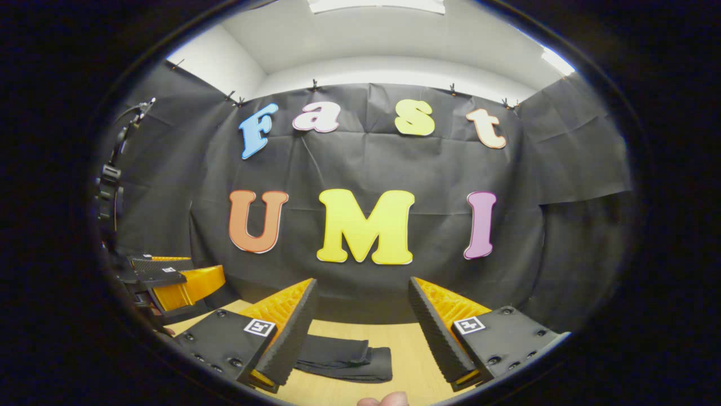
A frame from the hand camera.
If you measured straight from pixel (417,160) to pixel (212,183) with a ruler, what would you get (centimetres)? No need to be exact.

89 cm.

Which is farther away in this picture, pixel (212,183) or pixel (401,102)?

Pixel (401,102).

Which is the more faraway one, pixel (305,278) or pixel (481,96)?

Pixel (481,96).

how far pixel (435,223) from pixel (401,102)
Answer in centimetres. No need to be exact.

66 cm.

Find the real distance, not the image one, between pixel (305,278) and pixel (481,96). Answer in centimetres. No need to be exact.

149 cm.

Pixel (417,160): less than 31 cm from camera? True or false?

False.

